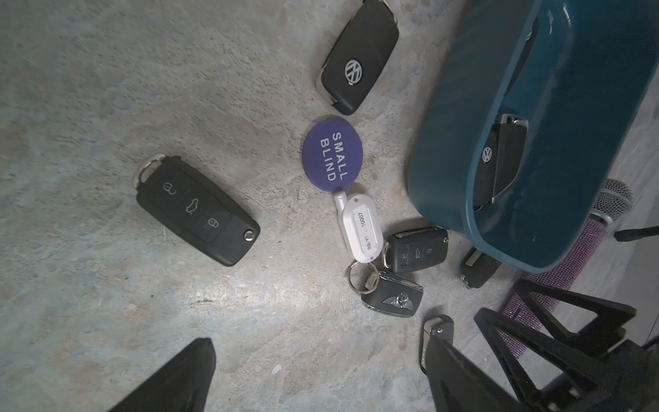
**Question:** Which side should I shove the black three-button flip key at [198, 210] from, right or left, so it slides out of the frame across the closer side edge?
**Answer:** right

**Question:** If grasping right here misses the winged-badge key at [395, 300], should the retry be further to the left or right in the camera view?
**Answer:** right

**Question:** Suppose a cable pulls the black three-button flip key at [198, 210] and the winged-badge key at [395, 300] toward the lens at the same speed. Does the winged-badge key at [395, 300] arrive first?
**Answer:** no

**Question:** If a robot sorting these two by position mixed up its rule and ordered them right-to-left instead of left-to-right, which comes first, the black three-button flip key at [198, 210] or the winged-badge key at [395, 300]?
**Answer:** the winged-badge key

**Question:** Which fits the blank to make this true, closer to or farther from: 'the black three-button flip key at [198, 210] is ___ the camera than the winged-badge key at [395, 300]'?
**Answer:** closer to

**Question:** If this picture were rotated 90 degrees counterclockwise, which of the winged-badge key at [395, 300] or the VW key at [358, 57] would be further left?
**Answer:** the VW key

